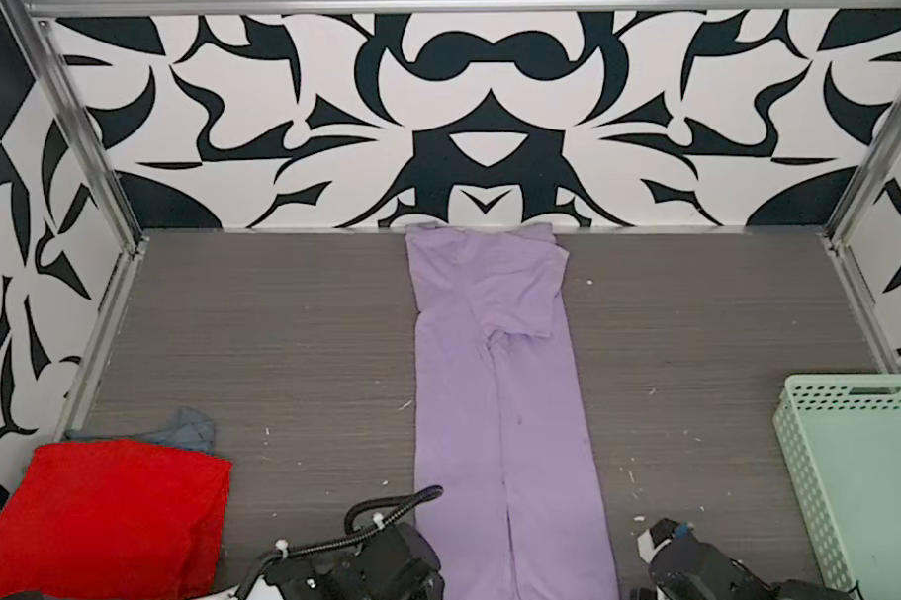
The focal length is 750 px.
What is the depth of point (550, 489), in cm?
94.7
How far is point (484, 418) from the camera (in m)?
1.004
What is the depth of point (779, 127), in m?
1.130
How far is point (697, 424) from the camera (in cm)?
99.7
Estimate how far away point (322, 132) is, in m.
1.142
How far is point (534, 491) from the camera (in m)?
0.945
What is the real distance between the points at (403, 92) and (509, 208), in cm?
27.2
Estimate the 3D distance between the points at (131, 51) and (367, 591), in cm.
79.2
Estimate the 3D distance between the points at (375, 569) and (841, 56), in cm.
91.8
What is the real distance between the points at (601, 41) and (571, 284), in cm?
35.9
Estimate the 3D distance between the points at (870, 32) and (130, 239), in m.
1.166
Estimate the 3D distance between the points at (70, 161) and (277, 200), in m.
0.305
